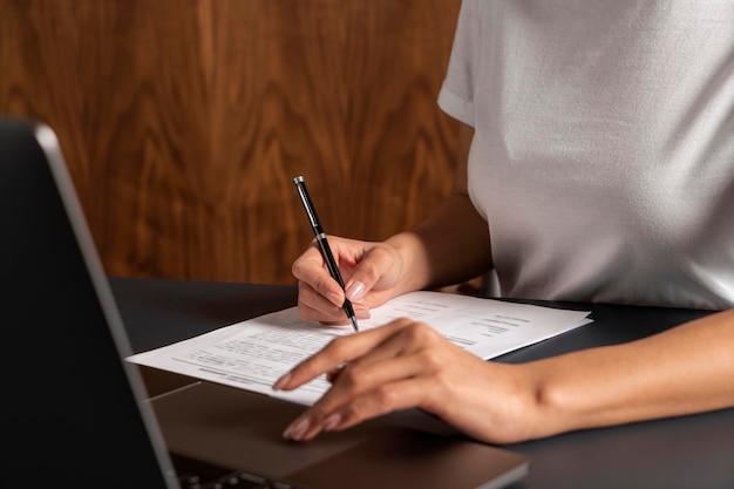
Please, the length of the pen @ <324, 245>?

I'd guess 13 centimetres.

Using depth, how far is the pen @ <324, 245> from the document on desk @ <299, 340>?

Around 12 centimetres.

